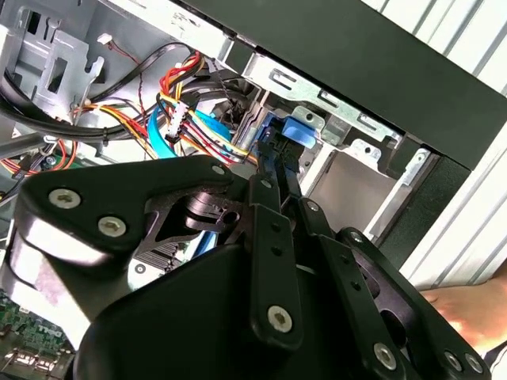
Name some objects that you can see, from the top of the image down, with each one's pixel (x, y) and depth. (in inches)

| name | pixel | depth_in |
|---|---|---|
| white cable connector | [104, 39] | 10.6 |
| black cable | [161, 51] | 10.8 |
| black cable | [196, 85] | 9.0 |
| black cable | [215, 94] | 9.1 |
| blue flat cable | [218, 127] | 7.9 |
| blue flat cable | [158, 144] | 6.1 |
| green circuit board | [39, 335] | 13.9 |

